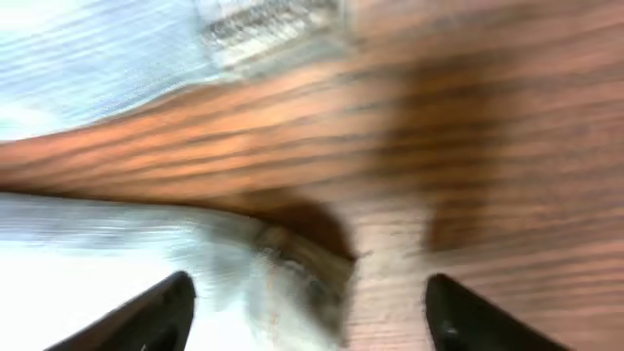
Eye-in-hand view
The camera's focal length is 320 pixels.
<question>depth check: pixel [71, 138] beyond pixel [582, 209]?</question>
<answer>Yep.</answer>
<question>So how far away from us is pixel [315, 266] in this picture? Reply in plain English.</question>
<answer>I'd estimate 106 mm.</answer>
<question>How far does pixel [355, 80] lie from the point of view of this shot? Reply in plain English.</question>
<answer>Approximately 92 mm.</answer>
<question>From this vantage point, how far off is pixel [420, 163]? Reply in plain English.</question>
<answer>Somewhere near 96 mm.</answer>
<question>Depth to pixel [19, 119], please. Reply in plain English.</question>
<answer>Roughly 120 mm.</answer>
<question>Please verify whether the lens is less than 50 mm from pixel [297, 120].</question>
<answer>Nope.</answer>
